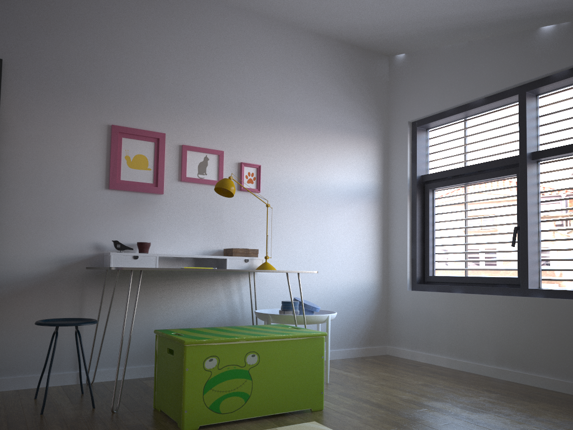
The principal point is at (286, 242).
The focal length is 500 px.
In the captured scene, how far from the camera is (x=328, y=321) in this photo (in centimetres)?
336

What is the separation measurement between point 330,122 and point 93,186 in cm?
209

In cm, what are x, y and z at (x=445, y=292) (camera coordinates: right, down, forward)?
(131, 41, 409)

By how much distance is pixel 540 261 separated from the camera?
3.55 meters

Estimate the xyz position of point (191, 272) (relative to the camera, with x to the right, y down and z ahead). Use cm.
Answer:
(-70, 22, 363)

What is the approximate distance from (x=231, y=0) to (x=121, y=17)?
843 mm

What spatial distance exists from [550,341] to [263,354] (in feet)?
6.65

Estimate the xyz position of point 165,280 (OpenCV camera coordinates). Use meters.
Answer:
(-0.86, 0.27, 3.53)

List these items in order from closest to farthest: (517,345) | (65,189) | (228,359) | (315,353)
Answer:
1. (228,359)
2. (315,353)
3. (65,189)
4. (517,345)

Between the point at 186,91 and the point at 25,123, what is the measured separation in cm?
112

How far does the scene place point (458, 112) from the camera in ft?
13.4

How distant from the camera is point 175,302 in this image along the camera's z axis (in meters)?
3.56

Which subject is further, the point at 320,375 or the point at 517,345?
the point at 517,345

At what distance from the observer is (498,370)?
11.8 feet

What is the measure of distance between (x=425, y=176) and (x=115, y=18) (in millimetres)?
2797

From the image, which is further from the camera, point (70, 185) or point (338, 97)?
point (338, 97)

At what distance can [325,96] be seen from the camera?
4349mm

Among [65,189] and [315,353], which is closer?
[315,353]

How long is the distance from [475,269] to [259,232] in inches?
69.8

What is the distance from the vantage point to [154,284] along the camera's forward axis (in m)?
3.49

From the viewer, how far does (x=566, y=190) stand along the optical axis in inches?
134

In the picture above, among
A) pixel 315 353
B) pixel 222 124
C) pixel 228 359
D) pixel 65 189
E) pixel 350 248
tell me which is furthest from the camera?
pixel 350 248

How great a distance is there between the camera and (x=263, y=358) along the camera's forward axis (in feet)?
8.19
